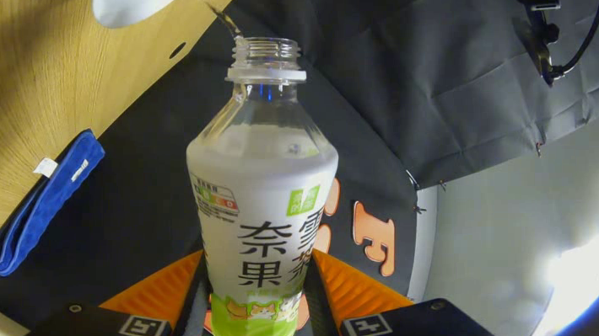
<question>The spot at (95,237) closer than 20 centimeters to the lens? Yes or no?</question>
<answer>No.</answer>
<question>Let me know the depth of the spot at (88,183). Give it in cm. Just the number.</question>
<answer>38</answer>
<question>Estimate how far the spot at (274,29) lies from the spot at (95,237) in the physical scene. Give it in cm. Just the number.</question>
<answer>94</answer>
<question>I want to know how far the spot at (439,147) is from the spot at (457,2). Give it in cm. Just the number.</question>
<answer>85</answer>
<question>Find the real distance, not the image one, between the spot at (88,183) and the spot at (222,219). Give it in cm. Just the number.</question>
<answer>46</answer>
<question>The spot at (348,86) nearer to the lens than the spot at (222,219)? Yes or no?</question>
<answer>No.</answer>
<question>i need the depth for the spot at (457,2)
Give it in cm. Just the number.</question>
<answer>71</answer>
